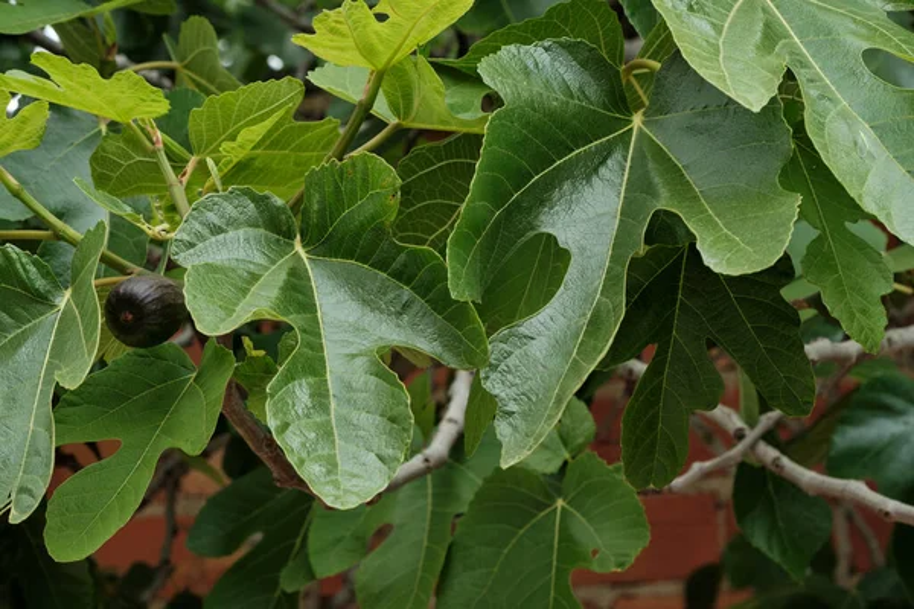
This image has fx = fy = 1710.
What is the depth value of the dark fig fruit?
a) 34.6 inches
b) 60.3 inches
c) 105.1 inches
a
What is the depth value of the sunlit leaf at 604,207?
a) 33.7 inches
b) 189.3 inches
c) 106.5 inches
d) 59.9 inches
a
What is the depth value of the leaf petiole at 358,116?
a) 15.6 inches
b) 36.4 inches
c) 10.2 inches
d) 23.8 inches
b
